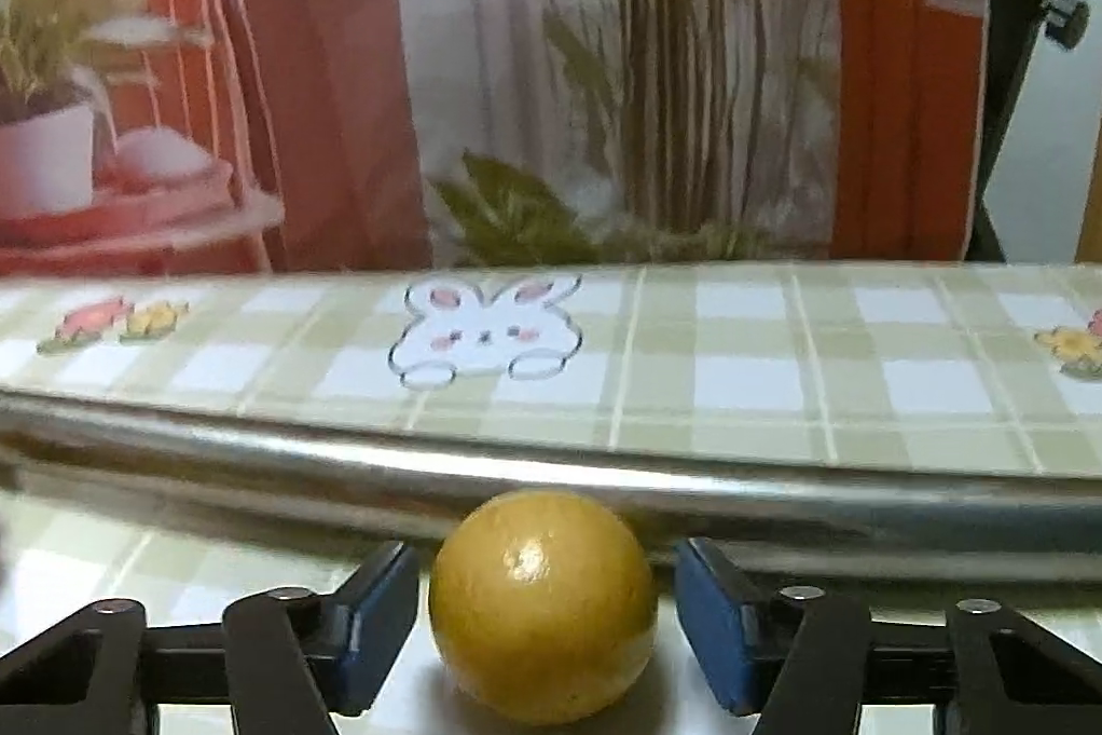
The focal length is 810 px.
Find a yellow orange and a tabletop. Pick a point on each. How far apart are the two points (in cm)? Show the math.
Yellow orange: pixel (542, 604), depth ~ 14.1 cm
Tabletop: pixel (854, 370), depth ~ 26.5 cm
Gap across the image ~ 11.4 cm
Depth gap = 26.5 - 14.1 = 12.4 cm
Straight-line distance = sqrt(gap across the image**2 + depth gap**2) = sqrt(11.4**2 + 12.4**2) = 16.8 cm
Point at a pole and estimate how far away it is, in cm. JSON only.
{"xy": [692, 482], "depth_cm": 18.3}
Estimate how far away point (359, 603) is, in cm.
11.1
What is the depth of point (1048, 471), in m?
0.208
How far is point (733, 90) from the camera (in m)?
0.485
